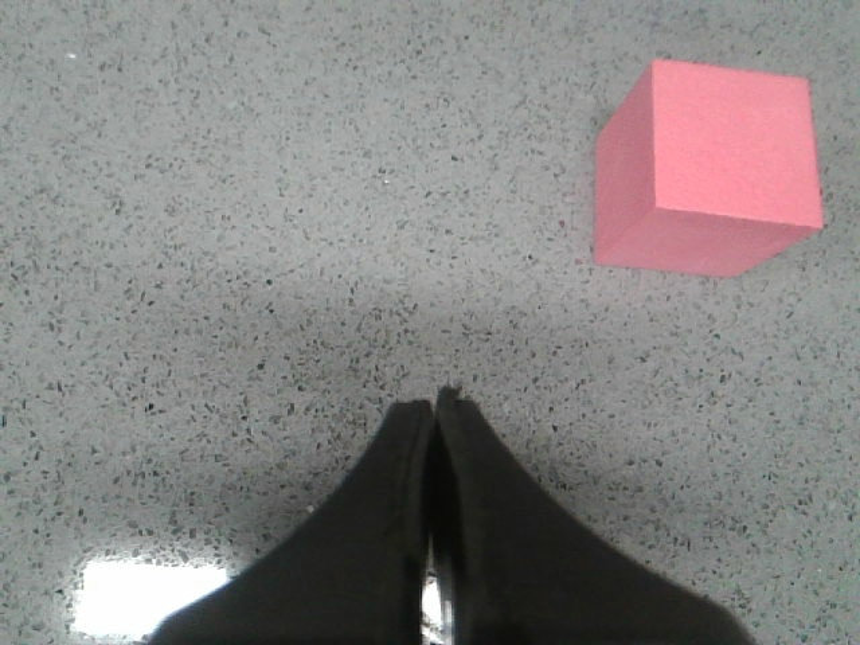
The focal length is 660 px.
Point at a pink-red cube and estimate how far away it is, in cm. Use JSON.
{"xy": [708, 188], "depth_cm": 22.4}
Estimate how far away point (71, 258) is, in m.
0.249
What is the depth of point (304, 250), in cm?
26.0
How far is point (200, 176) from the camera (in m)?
0.264
